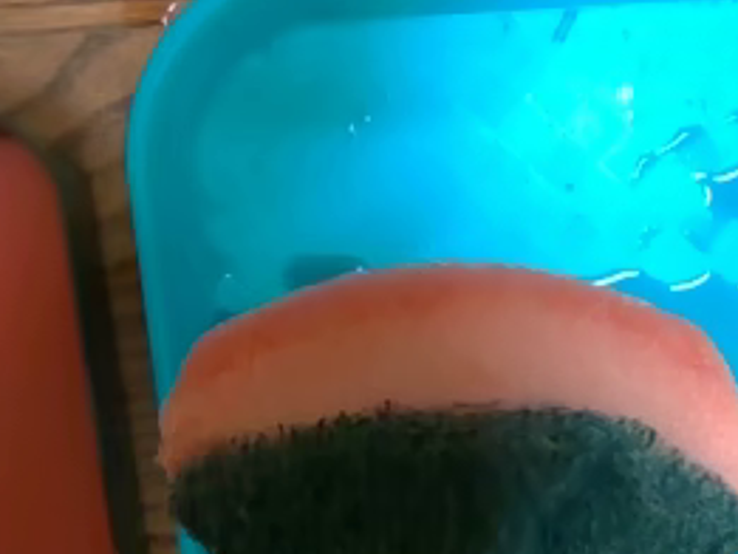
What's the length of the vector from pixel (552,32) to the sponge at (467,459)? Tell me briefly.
It comes to 18.7 centimetres.
